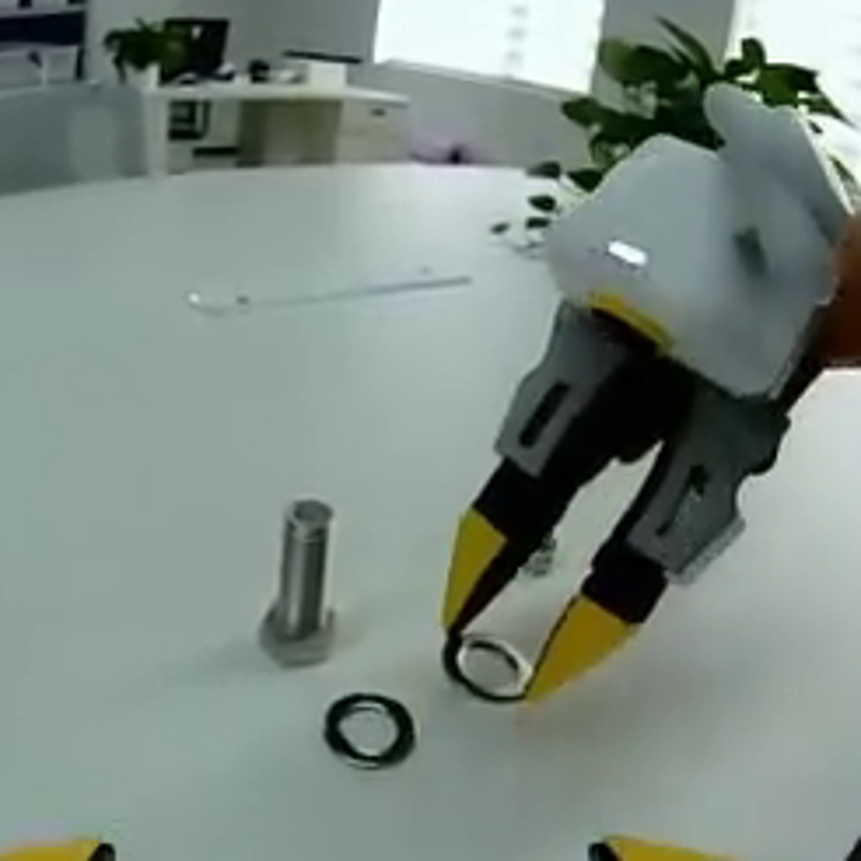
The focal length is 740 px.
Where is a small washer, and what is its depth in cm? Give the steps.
Pixel: (358, 701)
Endpoints: (323, 731), (414, 731)
Apparent size = 414 - 323 = 91 px
Physical size: about 3.5 cm
Depth = focal length * physical size / apparent size = 740 * 3.5 / 91 = 28.5 cm
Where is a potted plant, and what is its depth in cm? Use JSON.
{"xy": [656, 99], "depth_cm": 84.9}
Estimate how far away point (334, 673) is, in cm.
30.4
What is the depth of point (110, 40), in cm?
260.5
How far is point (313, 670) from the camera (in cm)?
30.4
